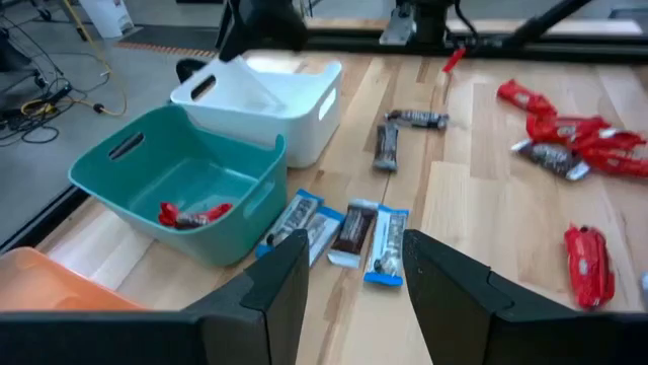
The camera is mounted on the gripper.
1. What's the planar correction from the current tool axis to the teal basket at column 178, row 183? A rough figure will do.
20 cm left; 8 cm down
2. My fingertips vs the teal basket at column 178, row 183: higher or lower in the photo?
lower
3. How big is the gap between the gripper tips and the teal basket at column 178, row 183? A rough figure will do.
about 36 cm
